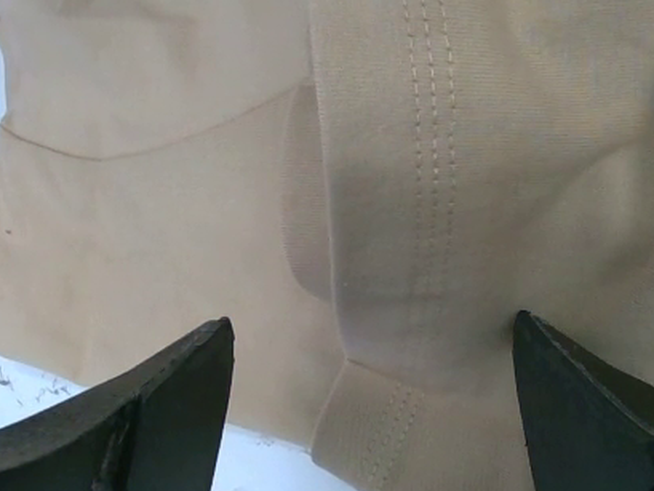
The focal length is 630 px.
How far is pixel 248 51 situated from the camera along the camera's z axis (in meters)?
0.19

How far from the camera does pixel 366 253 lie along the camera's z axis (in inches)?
5.14

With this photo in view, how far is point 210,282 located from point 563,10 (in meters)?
0.14

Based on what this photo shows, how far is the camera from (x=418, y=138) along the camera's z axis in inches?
4.63

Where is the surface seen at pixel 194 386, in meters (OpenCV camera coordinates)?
(-0.025, 0.026, 0.120)

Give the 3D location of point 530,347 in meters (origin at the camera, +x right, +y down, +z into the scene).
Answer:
(0.043, 0.022, 0.131)

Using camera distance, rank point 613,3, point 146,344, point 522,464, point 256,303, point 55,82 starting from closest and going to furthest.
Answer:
point 613,3 < point 522,464 < point 256,303 < point 146,344 < point 55,82

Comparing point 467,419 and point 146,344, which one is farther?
point 146,344

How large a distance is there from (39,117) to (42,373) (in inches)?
5.49

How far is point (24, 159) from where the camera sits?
0.940 ft

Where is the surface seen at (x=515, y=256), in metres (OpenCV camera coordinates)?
(0.041, 0.002, 0.134)

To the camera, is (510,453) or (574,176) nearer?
(574,176)

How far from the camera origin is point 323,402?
18.8 centimetres

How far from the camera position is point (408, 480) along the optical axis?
16.6 cm

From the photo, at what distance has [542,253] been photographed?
0.438 feet

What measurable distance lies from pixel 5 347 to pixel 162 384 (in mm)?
214

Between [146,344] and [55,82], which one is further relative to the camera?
[55,82]

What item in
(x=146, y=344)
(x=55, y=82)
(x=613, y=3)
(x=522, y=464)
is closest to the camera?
(x=613, y=3)

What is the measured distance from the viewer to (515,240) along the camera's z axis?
13.1 centimetres

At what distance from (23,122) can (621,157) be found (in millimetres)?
258

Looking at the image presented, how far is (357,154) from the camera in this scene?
120 mm

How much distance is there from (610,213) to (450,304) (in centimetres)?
3.9

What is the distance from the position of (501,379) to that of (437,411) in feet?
0.07
